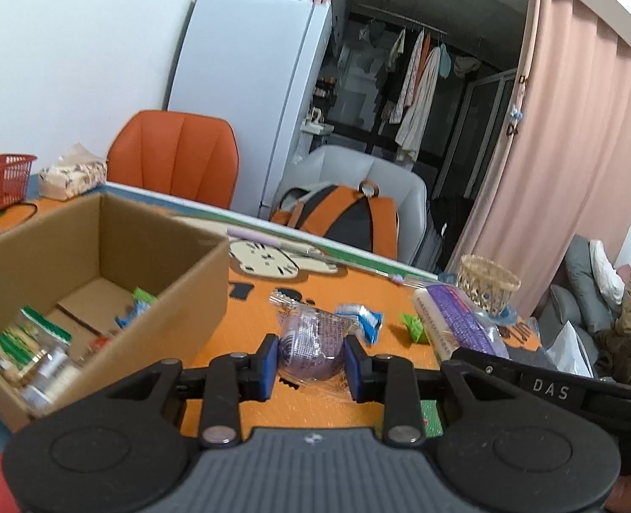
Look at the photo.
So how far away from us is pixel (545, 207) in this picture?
149.7 cm
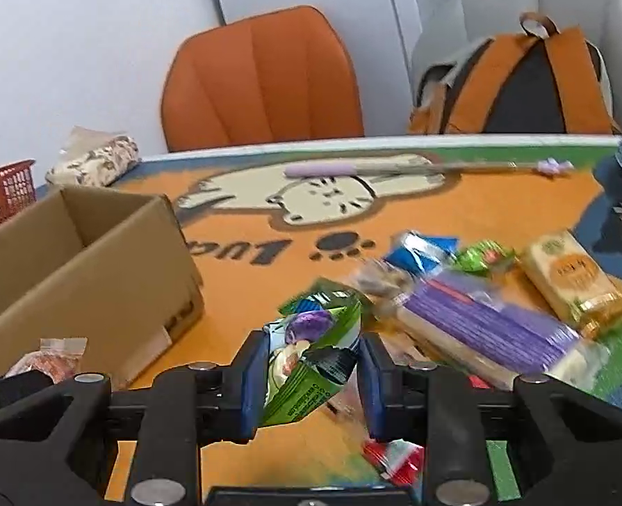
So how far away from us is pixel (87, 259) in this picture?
29.7 cm
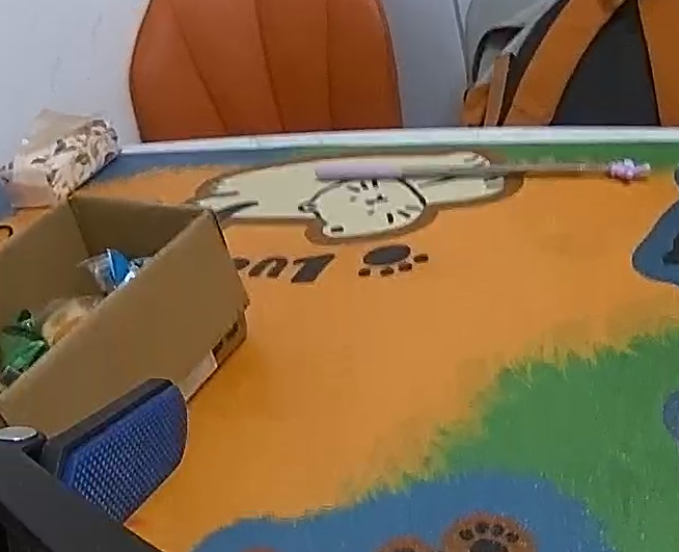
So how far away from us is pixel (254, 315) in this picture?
57.6 cm
